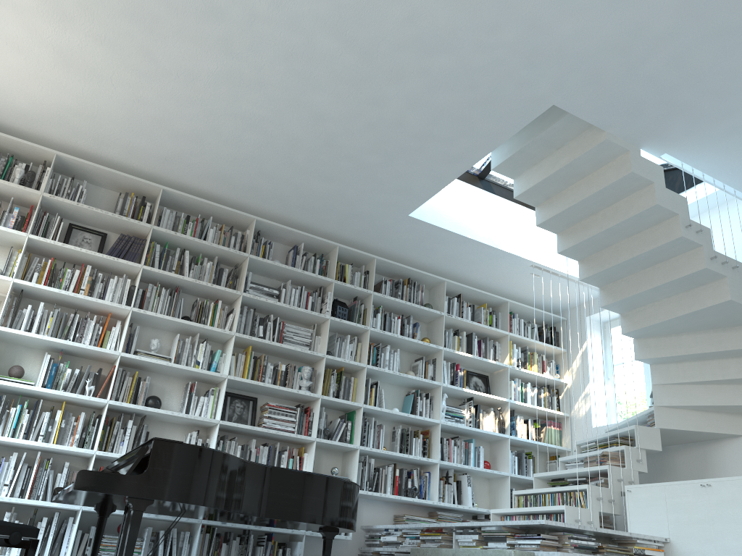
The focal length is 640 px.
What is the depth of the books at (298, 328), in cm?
586.6
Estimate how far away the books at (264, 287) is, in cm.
584.7
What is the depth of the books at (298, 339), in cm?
583.3
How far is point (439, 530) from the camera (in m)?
4.863
